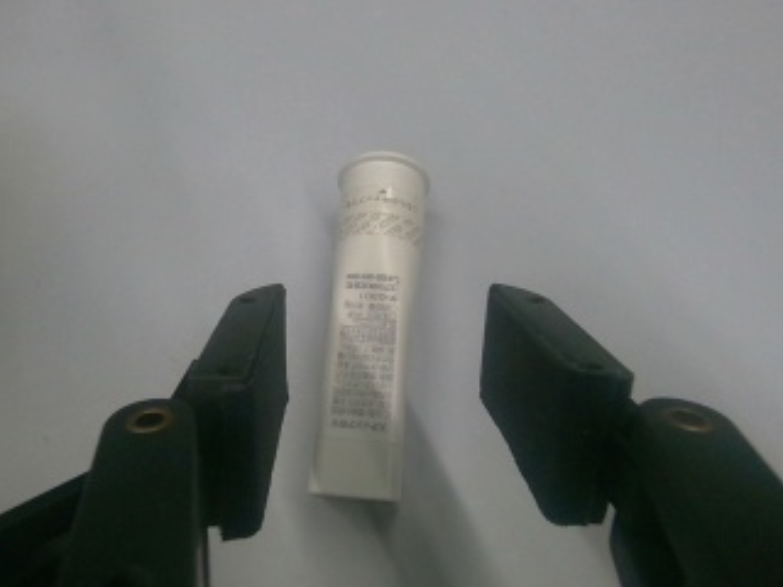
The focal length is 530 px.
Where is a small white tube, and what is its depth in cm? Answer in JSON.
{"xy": [368, 326], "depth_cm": 12.7}
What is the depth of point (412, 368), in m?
0.144
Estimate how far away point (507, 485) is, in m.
0.128
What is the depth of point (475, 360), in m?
0.143
